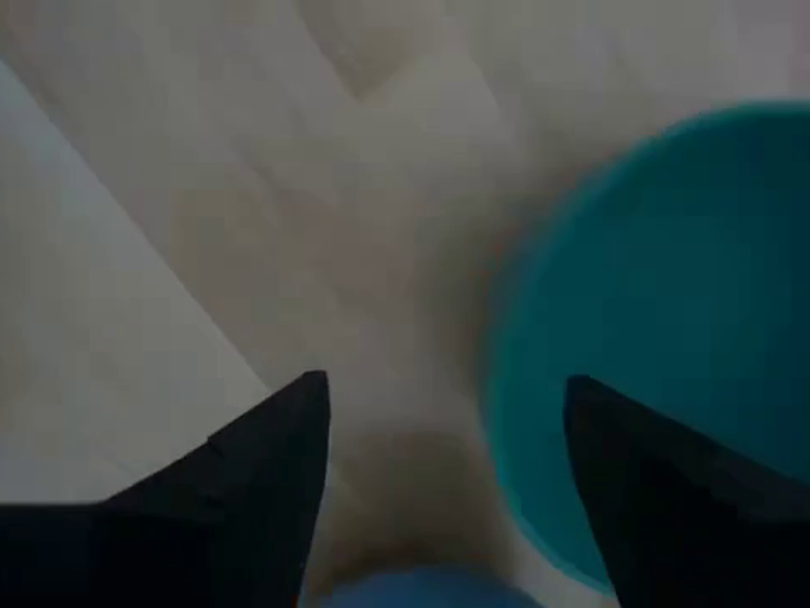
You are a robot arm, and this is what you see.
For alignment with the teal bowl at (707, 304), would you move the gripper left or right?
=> right
